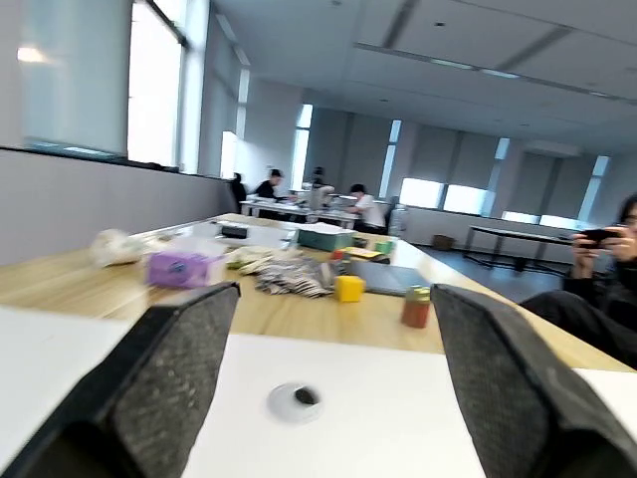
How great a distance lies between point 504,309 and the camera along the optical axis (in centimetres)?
6.9

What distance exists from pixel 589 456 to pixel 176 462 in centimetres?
7.5

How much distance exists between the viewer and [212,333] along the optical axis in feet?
0.262

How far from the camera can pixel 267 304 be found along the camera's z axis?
0.544 m

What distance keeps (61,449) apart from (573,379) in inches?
3.34

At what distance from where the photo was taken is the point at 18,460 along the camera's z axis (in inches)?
1.65

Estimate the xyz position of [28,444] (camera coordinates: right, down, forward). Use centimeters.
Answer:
(-4.4, 2.6, 4.3)

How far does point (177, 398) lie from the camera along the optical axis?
0.209 ft

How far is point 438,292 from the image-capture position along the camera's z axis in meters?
0.093

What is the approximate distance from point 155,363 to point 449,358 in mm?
74

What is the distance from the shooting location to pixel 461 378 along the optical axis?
0.079m

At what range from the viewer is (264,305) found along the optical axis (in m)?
0.542

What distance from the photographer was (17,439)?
22.1 cm

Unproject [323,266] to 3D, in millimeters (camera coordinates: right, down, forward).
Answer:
(-9, 10, 723)

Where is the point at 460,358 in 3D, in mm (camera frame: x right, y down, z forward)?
(35, 25, 79)
